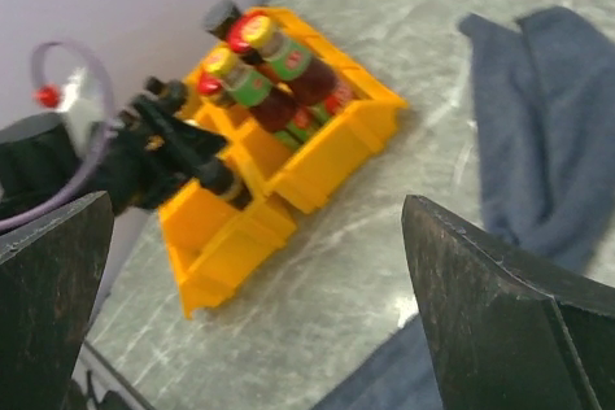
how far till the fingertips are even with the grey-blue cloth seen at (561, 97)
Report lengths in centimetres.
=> That'd be 24.3cm.
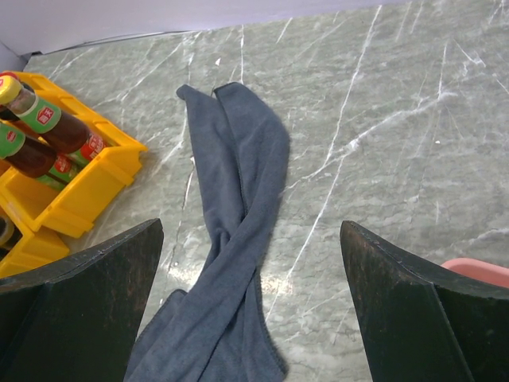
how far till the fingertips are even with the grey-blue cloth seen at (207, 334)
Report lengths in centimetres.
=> That'd be 1.5cm.
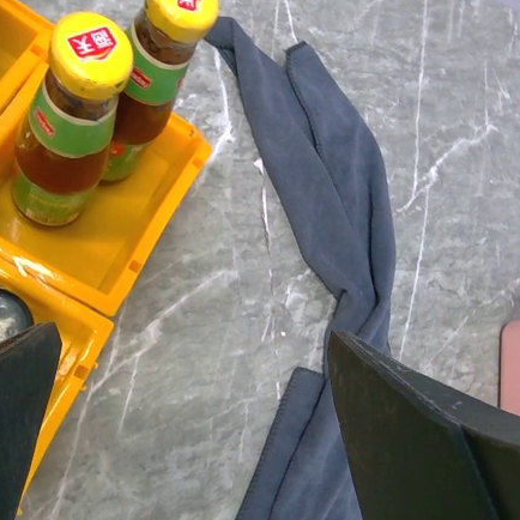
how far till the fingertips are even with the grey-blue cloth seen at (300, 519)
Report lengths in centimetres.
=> That'd be 1.3cm.
